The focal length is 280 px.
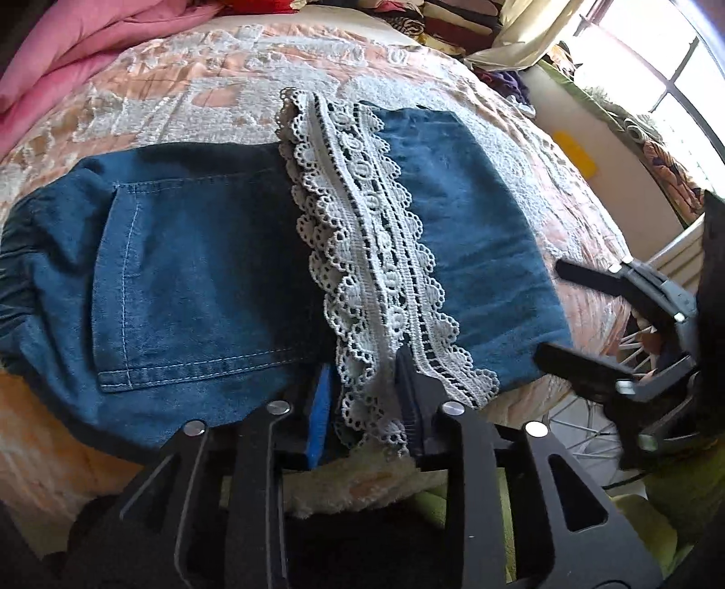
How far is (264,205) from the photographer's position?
0.128 m

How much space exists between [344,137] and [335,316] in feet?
0.322

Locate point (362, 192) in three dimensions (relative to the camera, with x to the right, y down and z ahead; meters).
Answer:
(0.000, -0.047, 0.131)

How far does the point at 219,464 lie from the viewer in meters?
0.061

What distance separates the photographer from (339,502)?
0.410 ft

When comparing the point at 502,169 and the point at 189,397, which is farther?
the point at 502,169

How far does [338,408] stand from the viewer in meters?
0.104

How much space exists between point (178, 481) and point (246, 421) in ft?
0.091

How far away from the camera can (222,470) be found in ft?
0.199

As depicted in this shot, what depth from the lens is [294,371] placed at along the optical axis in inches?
4.20

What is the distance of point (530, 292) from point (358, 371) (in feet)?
0.470

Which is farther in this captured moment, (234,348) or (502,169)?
(502,169)

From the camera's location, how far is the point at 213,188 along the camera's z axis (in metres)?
0.123

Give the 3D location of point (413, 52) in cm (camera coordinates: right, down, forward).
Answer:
(12.0, -55.8, 47.4)

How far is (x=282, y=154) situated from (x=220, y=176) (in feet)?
0.116

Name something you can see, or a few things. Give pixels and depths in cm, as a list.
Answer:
- blue denim pants [195,272]: 10.6 cm
- peach-and-white quilted bedspread [190,82]: 19.2 cm

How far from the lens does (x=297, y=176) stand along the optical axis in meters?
0.126

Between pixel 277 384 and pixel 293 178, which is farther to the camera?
pixel 293 178
